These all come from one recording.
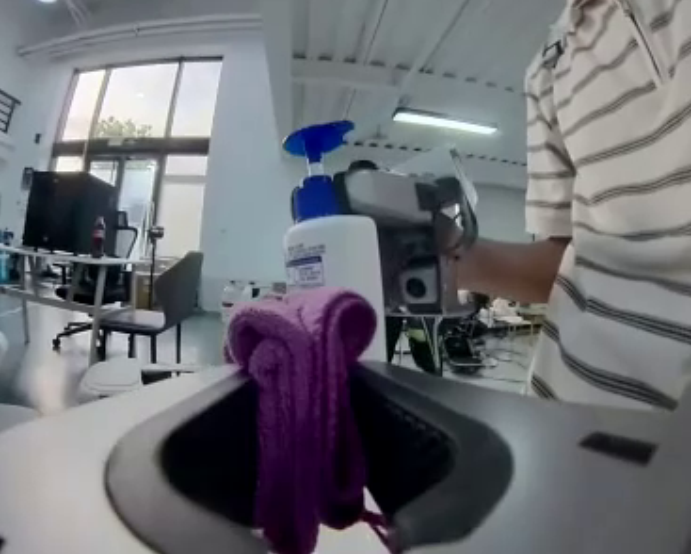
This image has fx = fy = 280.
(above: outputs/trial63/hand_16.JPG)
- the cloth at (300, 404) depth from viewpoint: 8.6 cm
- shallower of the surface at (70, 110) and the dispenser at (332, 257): the dispenser at (332, 257)
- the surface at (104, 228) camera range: 119.3 cm
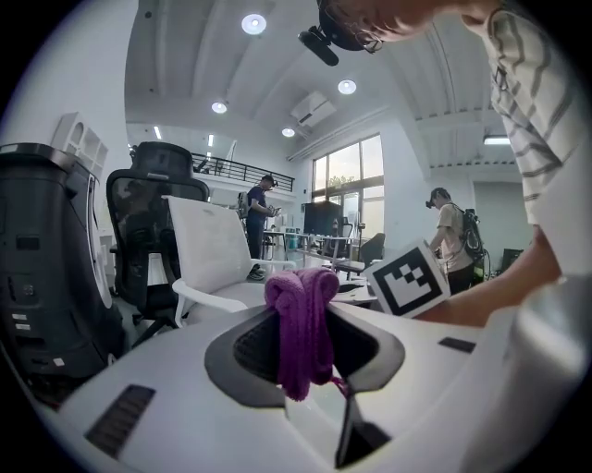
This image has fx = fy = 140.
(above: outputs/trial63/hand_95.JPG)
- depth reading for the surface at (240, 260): 76.6 cm
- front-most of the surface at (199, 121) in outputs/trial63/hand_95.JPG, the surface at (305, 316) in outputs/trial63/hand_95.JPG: the surface at (305, 316) in outputs/trial63/hand_95.JPG
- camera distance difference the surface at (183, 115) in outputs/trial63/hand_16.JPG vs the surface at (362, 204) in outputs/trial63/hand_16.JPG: 359.5 cm
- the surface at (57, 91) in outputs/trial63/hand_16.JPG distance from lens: 288.5 cm
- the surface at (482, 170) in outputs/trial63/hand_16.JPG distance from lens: 401.6 cm
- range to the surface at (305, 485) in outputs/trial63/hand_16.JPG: 8.7 cm
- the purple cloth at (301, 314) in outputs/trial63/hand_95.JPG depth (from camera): 7.8 cm
